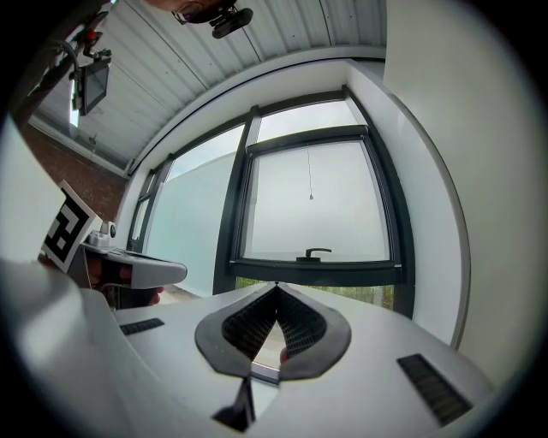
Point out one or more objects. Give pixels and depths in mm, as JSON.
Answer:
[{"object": "small bob", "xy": [310, 196], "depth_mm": 716}]

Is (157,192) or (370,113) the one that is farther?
(157,192)

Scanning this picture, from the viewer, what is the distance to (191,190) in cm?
115.6

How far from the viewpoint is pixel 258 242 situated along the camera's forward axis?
0.736 meters

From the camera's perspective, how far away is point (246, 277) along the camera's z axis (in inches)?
25.85

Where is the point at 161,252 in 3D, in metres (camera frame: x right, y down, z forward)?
(-1.279, 0.369, 1.126)

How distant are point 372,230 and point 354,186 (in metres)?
0.257

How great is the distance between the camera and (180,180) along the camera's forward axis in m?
1.324

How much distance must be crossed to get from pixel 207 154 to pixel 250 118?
64.6 cm

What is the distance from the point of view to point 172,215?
1.193 meters

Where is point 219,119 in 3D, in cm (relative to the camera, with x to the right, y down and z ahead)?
(-68.5, -119.2, 123.9)

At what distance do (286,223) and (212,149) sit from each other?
4.181ft

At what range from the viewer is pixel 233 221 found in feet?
2.417

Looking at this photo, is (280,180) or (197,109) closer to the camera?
(280,180)

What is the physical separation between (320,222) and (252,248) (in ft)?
1.345

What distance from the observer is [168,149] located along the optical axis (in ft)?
5.159

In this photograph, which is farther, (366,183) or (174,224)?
(174,224)

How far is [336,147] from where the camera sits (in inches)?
29.66
